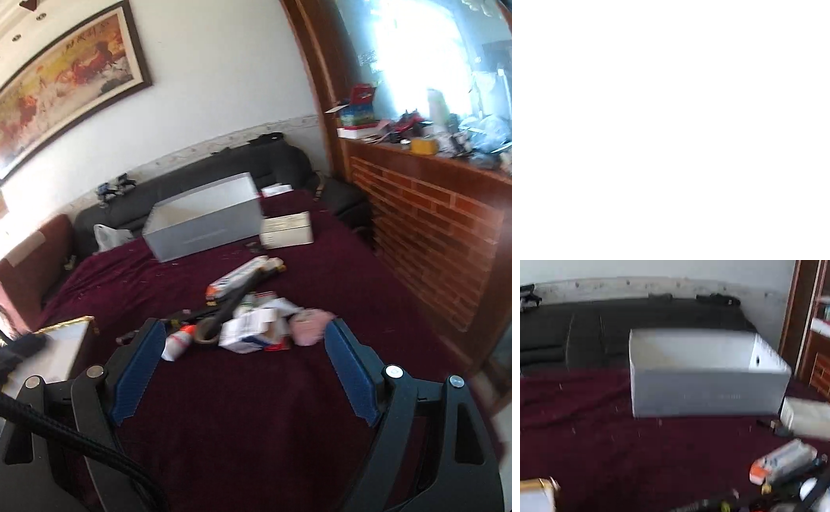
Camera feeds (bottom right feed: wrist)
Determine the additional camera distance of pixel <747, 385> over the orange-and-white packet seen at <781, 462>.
About 12.1 centimeters.
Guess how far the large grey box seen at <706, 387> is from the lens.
Approximately 49.5 centimeters.
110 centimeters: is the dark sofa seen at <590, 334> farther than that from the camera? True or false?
True.
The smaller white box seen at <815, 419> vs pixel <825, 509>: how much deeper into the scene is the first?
About 19.7 centimeters further away.
